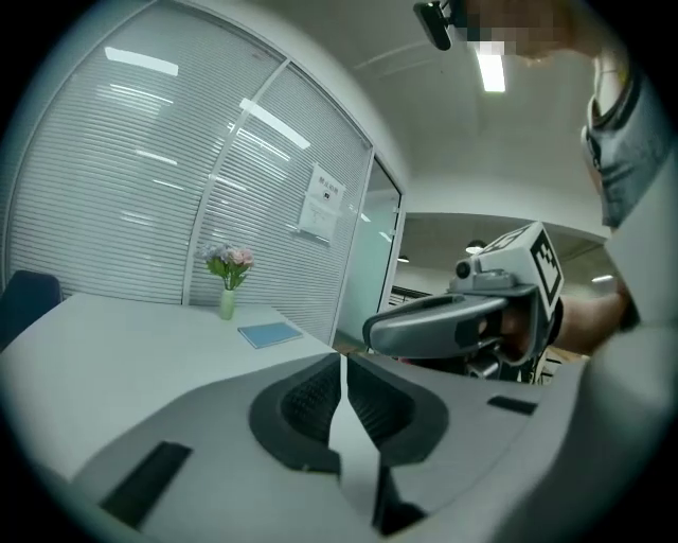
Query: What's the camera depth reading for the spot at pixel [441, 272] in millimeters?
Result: 5202 millimetres
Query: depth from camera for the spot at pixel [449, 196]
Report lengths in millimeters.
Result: 1784 millimetres
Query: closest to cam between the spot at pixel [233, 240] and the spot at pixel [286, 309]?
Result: the spot at pixel [233, 240]
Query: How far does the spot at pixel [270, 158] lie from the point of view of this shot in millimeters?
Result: 734 millimetres
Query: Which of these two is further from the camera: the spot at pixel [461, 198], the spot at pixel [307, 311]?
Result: the spot at pixel [461, 198]
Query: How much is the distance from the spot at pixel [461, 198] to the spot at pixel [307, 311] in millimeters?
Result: 2293 millimetres
